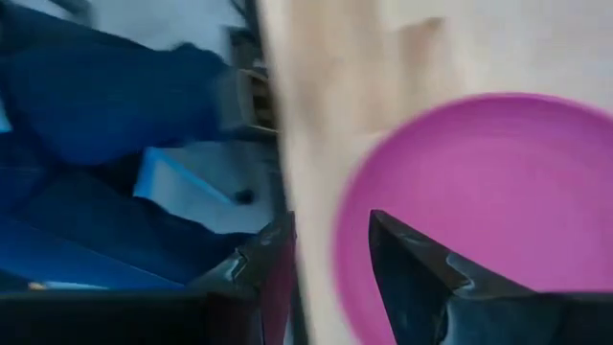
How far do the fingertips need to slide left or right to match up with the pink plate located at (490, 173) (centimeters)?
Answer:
Probably 11.4 centimeters right.
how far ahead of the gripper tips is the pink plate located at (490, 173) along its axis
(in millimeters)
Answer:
Looks like 98 millimeters.
